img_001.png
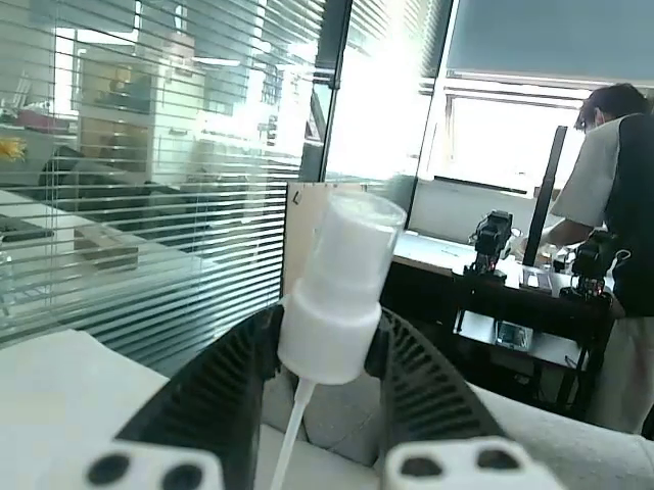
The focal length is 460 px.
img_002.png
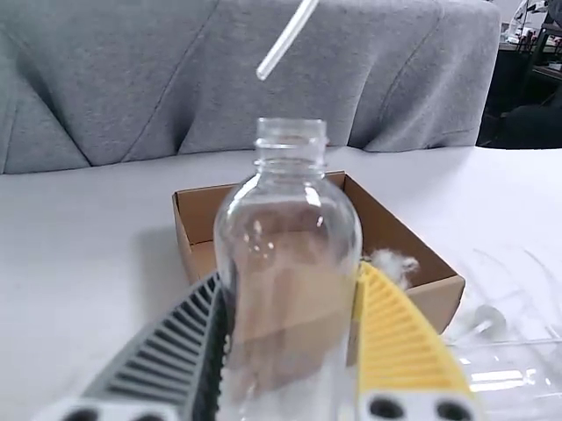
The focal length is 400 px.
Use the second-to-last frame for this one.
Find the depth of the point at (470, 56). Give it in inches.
about 95.8 in
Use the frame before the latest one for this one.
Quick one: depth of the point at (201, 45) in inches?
about 38.9 in
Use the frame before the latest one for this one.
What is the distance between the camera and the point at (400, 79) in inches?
about 72.9 in
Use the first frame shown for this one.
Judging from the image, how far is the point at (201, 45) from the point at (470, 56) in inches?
about 72.7 in
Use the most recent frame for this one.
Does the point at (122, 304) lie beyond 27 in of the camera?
nope
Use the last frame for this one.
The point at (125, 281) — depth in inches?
about 12.3 in
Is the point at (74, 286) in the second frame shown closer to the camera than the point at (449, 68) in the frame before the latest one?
yep
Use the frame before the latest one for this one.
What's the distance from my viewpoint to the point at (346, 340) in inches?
about 4.8 in
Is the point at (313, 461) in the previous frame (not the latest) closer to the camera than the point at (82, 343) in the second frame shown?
nope
